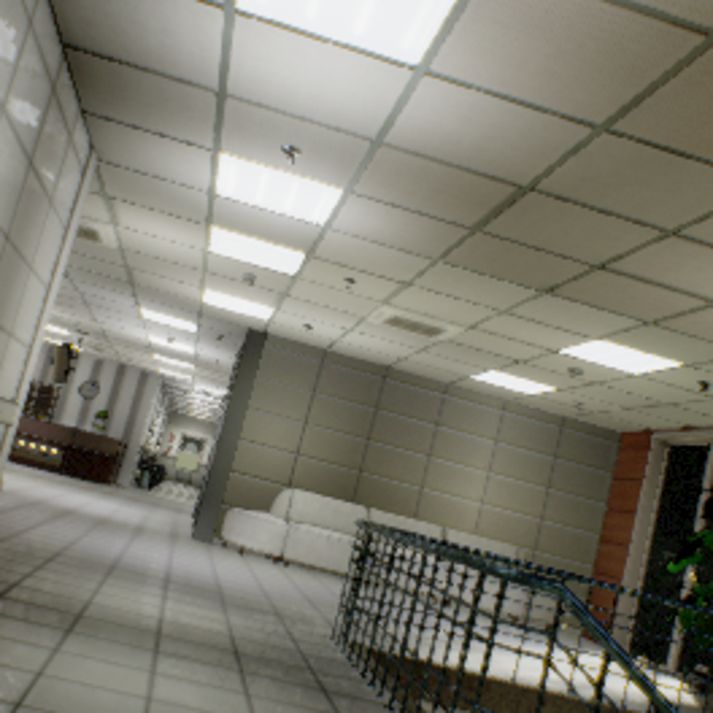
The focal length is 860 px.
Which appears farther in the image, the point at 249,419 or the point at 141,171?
the point at 249,419

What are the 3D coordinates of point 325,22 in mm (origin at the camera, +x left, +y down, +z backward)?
(164, -1611, -4238)

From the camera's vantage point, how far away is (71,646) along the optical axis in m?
4.40

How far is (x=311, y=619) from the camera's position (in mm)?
7680

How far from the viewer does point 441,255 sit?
24.3 feet

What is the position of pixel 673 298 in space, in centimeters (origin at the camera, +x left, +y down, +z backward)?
(-250, -45, -704)

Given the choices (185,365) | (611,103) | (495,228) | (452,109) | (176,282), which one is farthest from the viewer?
(185,365)

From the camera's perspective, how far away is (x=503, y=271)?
7402 mm

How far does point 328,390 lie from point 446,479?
91.4 inches

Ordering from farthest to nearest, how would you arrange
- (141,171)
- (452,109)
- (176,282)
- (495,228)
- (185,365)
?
1. (185,365)
2. (176,282)
3. (141,171)
4. (495,228)
5. (452,109)

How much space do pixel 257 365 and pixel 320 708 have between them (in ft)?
29.1

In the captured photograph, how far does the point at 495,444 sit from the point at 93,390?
14.2 m

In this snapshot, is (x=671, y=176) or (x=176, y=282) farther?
(x=176, y=282)

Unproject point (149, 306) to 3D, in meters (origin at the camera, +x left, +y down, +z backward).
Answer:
(3.29, -0.77, -13.48)

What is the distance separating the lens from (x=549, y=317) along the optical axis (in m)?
8.47

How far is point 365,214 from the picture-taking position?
22.4 feet

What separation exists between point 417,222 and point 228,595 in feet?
12.4

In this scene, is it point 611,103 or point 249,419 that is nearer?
point 611,103

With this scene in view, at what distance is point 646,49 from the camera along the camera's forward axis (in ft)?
12.7

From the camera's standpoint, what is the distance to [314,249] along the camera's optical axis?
818 cm

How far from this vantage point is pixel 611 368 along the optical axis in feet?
32.6

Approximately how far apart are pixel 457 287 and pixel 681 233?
275 cm

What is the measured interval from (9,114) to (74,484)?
49.4 ft
